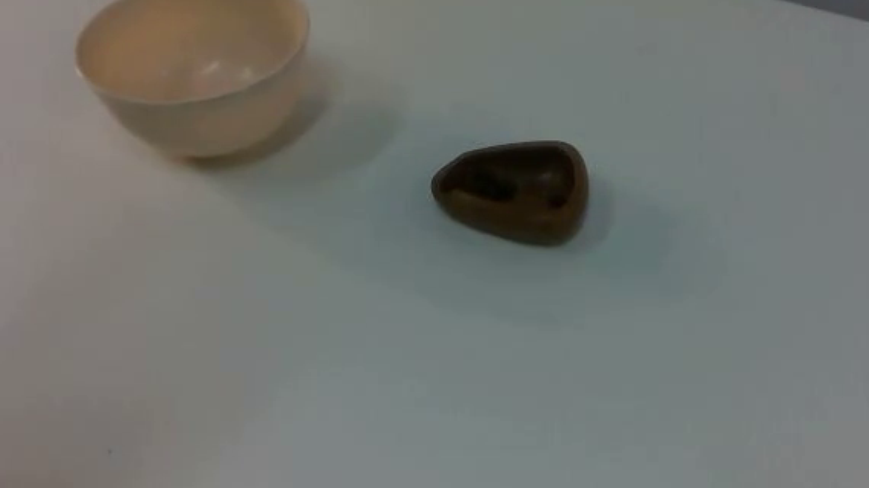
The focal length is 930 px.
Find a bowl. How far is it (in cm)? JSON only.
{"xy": [192, 57], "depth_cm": 65.1}
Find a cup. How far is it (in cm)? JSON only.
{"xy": [511, 189], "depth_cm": 57.1}
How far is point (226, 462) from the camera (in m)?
0.455
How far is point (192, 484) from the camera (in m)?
0.448
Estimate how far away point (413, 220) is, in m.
0.567
